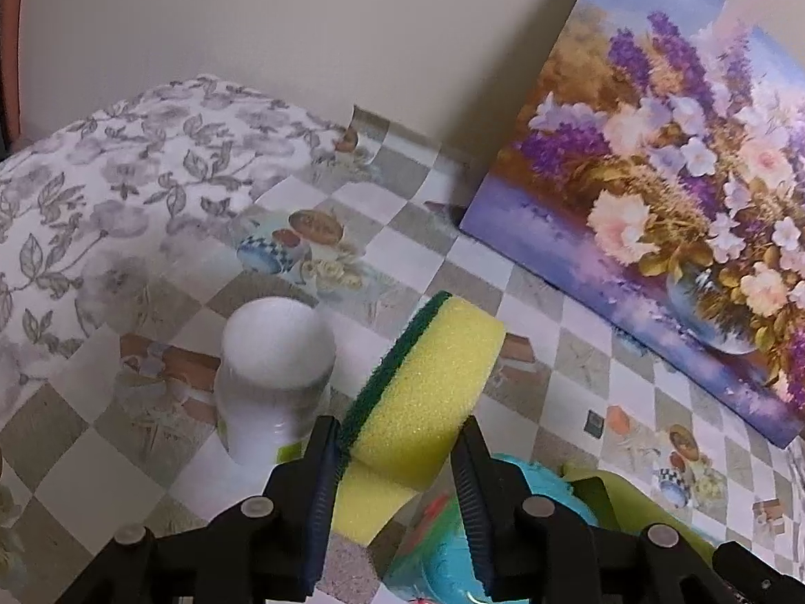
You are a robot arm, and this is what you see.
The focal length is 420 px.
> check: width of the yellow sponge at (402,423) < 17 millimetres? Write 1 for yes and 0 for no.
0
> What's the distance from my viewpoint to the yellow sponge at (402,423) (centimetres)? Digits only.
11.2
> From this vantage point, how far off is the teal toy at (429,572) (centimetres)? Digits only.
15.1
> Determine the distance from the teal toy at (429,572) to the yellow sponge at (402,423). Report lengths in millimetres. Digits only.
86
